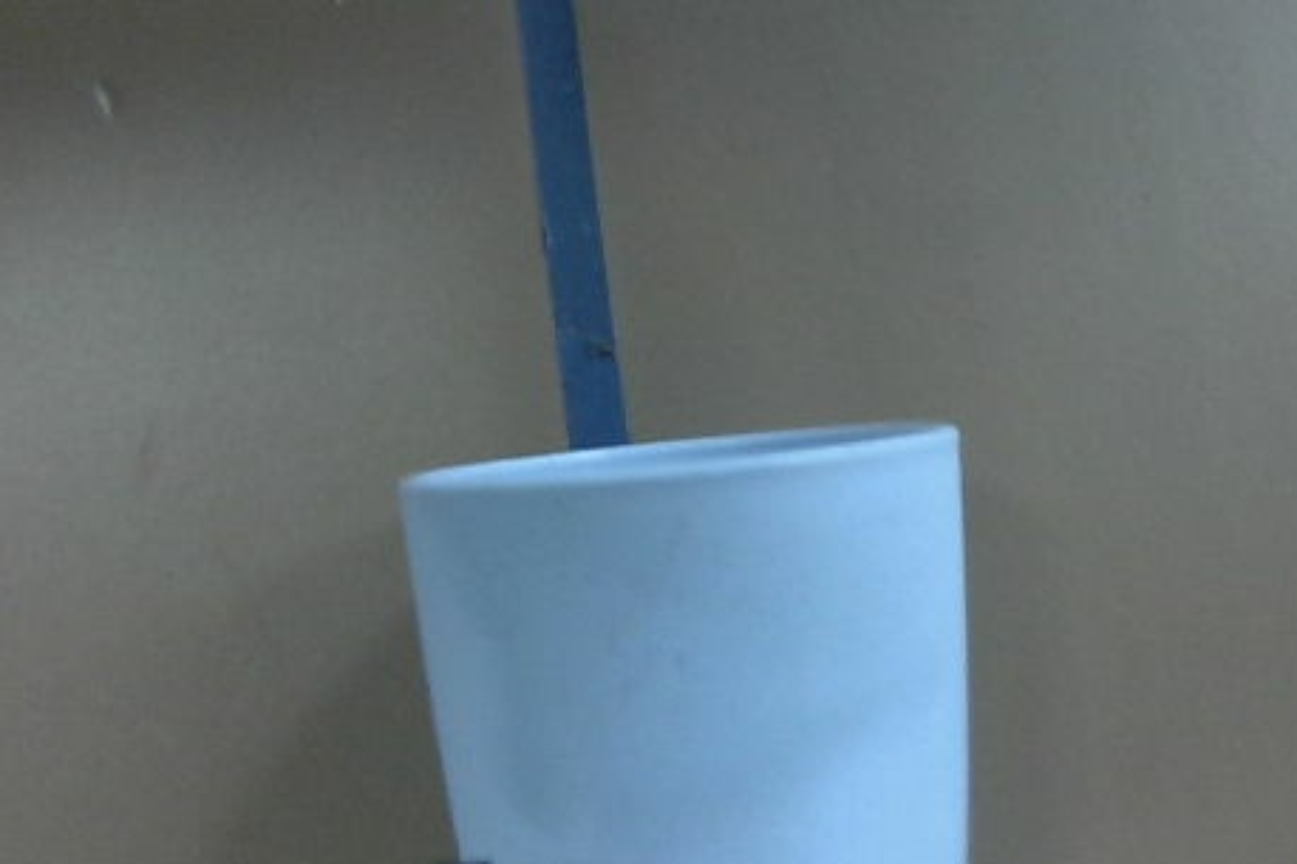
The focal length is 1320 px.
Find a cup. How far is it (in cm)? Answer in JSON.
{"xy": [695, 641], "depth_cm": 15.3}
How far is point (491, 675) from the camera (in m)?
0.16
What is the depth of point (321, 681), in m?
0.21
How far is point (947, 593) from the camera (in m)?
0.17
